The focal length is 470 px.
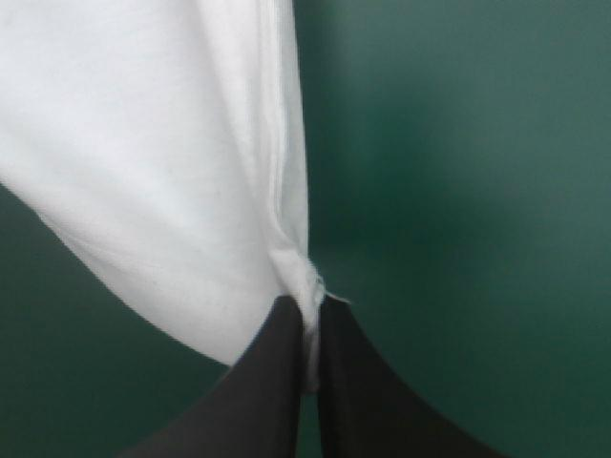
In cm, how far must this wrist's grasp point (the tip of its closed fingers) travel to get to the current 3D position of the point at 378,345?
6.3

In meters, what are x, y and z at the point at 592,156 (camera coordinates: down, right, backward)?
(-0.016, 0.091, -0.150)

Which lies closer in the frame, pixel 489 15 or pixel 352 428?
pixel 352 428

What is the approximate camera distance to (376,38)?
0.506ft

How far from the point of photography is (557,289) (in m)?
0.160

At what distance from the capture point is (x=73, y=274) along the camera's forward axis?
0.616ft

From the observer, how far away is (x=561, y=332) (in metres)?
0.163

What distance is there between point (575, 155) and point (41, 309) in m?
0.208

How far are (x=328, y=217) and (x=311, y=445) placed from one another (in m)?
0.093

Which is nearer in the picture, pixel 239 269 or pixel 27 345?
pixel 239 269

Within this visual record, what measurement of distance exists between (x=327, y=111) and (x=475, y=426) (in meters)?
0.128

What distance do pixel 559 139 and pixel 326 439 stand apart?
0.385 feet

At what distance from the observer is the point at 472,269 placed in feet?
0.537

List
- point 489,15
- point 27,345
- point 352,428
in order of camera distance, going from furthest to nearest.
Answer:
point 27,345 > point 489,15 > point 352,428

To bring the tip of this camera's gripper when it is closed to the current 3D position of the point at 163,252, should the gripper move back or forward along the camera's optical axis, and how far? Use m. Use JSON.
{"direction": "forward", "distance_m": 0.028}

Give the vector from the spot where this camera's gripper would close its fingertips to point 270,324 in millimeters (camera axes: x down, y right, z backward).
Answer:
(-7, -9, 22)

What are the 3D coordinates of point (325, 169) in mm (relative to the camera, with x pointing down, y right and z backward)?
(-13, 7, -166)

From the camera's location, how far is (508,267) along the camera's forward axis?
16.1 cm

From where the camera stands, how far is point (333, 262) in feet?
0.565

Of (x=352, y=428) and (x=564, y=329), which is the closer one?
(x=352, y=428)

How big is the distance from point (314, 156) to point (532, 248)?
0.079 m

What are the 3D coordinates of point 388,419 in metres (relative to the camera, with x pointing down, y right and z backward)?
(0.031, 0.012, -0.069)

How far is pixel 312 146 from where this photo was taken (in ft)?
0.542

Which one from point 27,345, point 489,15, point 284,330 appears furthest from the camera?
point 27,345

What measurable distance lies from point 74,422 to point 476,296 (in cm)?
17.6

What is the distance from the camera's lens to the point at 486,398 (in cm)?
17.3

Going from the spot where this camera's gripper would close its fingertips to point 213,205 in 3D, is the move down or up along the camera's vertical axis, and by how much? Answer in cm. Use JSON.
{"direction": "up", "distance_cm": 3.3}
